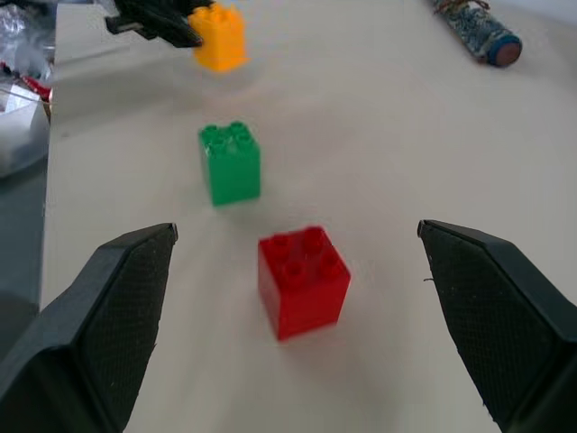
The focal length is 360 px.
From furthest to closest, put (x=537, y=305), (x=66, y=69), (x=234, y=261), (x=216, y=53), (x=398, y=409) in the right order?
(x=66, y=69), (x=216, y=53), (x=234, y=261), (x=398, y=409), (x=537, y=305)

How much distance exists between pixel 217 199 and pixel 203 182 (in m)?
0.030

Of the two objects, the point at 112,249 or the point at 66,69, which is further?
the point at 66,69

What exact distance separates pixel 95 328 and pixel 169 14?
11.26 inches

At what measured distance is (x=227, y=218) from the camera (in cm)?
23.2

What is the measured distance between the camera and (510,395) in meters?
0.066

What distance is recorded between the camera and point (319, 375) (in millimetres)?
159

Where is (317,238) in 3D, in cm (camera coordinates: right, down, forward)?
(1.6, 1.1, 16.6)

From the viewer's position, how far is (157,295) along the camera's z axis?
3.42 inches

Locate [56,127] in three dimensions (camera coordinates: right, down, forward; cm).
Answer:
(-19.3, -7.3, 30.0)

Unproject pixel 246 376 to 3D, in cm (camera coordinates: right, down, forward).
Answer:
(-1.6, 7.2, 15.7)

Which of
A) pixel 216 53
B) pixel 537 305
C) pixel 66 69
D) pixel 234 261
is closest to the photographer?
pixel 537 305

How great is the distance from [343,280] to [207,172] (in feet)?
0.381

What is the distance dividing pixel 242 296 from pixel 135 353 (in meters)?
0.117

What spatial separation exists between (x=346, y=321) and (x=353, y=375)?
28 mm

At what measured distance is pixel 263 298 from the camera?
18.1cm

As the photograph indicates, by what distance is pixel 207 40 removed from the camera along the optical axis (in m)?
0.275

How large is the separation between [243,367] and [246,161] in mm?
119

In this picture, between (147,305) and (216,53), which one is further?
(216,53)

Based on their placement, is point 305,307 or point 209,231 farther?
point 209,231

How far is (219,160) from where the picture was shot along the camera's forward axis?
0.702 feet

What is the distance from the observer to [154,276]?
86 mm

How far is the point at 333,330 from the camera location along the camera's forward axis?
176 millimetres
